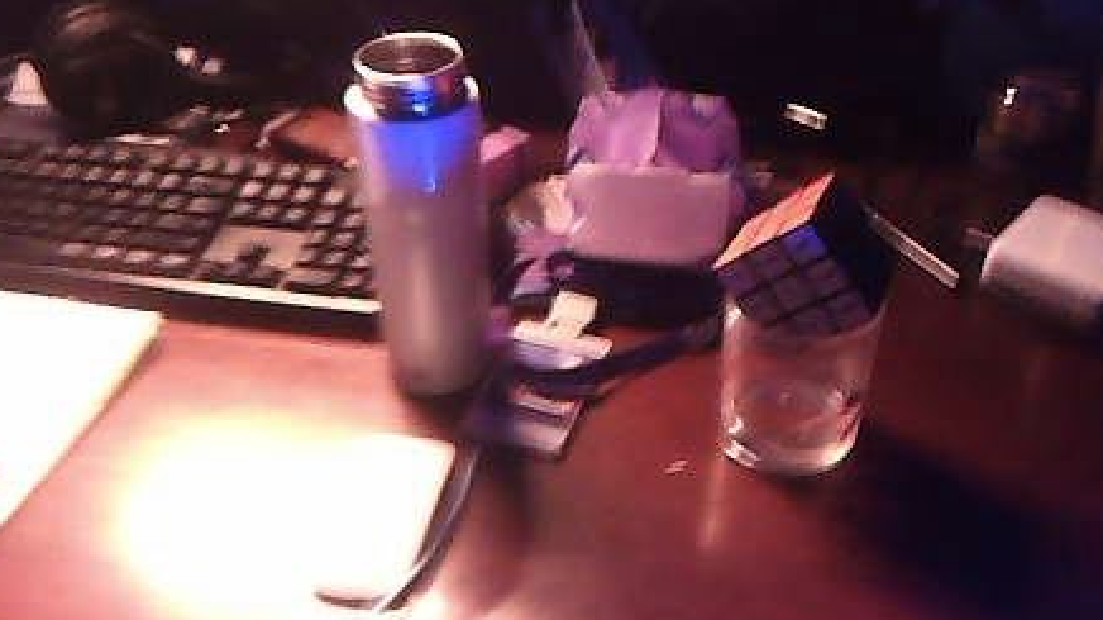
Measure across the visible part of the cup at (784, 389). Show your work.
Real size ≈ 7.2 cm
Endpoints: (722, 386), (866, 394)
Apparent size = sqrt((866 - 722)^2 + (394 - 386)^2) = 144 px
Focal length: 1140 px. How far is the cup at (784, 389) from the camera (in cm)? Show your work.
Distance from the camera = focal length * real size / apparent size = 1140 * 7.2 / 144 = 57.0 cm
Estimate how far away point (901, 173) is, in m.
0.851
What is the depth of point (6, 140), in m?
0.869
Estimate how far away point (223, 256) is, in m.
0.757
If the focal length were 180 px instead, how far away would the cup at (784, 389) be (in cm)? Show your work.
Distance from the camera = focal length * real size / apparent size = 180 * 7.2 / 144 = 9.0 cm
